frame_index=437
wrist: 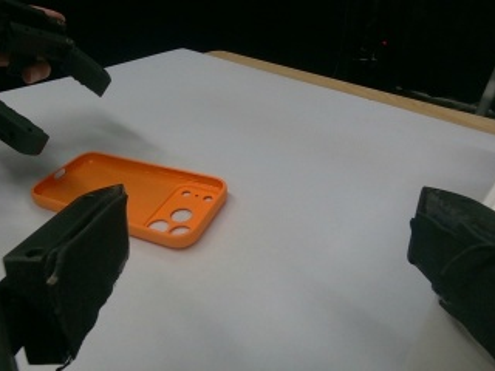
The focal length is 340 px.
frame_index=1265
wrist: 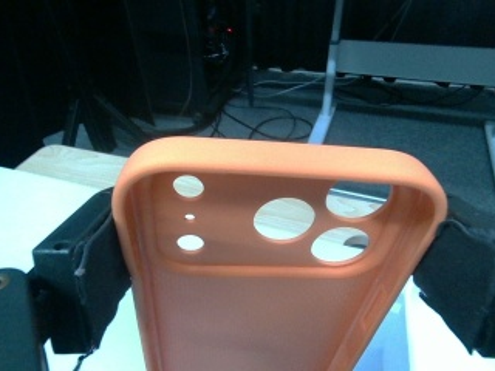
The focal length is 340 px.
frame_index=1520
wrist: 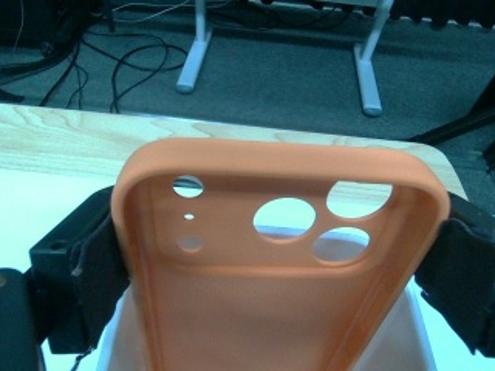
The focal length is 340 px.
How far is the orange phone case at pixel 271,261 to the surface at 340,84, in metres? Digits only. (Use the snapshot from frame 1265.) 2.101
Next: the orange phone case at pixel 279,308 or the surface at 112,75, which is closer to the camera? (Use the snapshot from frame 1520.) orange phone case at pixel 279,308
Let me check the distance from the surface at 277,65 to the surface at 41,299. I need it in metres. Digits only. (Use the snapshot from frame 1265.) 2.242
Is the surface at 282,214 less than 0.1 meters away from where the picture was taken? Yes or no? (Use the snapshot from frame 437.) No.
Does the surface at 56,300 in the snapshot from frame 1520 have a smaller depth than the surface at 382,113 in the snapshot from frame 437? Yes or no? Yes.
